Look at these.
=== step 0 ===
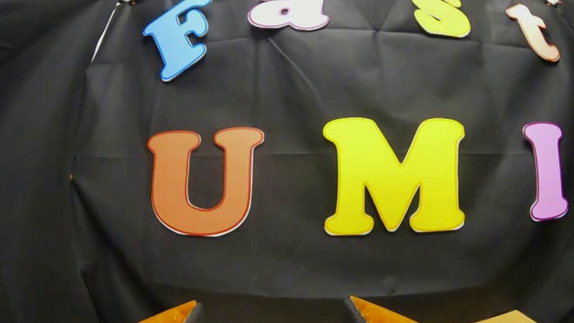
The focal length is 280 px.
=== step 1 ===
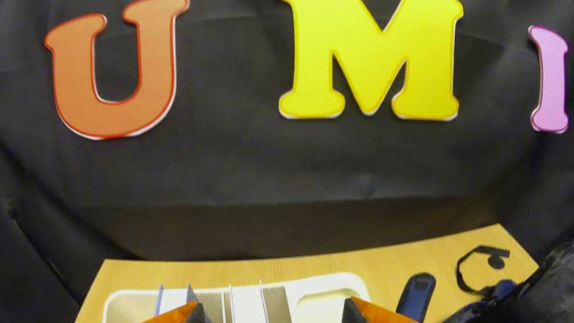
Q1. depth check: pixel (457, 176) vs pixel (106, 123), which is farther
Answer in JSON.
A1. {"result": "pixel (457, 176)"}

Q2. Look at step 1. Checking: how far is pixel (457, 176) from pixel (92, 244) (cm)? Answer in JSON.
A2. {"result_cm": 82.7}

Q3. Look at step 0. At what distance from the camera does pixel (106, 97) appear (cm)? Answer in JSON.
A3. {"result_cm": 59.0}

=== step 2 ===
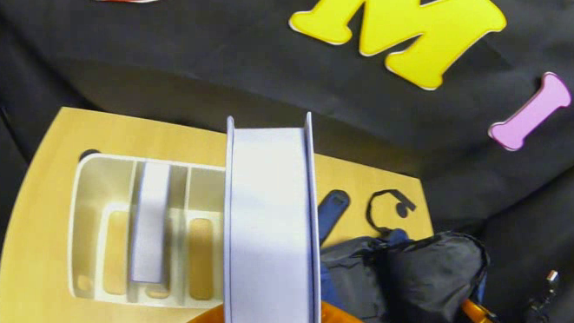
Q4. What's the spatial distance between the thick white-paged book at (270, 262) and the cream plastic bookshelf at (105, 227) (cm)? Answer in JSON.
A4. {"result_cm": 47.9}

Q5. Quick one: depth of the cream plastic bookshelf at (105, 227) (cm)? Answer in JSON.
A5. {"result_cm": 42.6}

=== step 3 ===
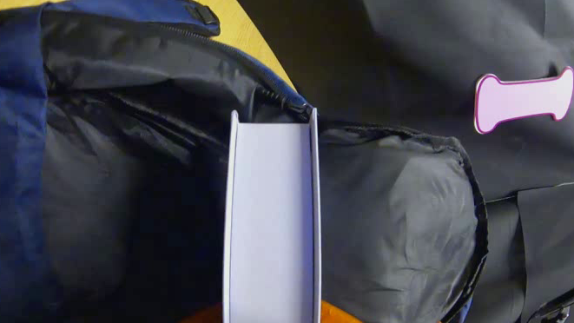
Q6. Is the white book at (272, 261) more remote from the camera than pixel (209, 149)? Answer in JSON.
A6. {"result": false}

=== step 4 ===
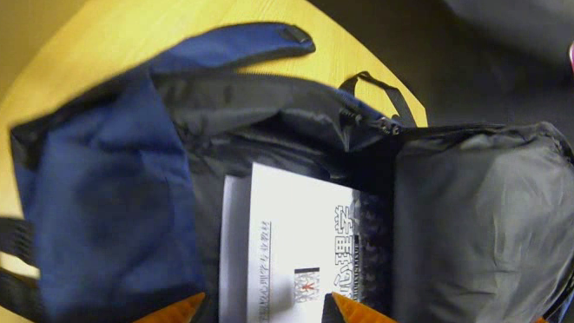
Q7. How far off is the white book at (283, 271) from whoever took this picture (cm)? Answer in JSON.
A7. {"result_cm": 15.1}

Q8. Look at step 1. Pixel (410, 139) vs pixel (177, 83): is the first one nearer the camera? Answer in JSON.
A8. {"result": false}

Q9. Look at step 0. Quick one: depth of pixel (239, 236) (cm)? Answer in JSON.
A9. {"result_cm": 54.8}

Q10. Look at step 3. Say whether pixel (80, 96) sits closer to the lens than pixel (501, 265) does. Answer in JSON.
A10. {"result": true}

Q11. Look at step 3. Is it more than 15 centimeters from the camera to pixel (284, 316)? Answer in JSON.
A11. {"result": false}

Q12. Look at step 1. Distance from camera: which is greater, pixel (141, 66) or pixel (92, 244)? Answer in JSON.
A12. {"result": "pixel (92, 244)"}

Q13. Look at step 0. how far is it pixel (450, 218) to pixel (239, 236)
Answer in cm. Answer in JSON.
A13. {"result_cm": 46.1}

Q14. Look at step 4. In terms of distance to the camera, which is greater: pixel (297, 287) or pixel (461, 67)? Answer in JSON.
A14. {"result": "pixel (461, 67)"}

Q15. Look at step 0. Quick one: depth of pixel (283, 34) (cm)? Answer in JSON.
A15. {"result_cm": 58.7}

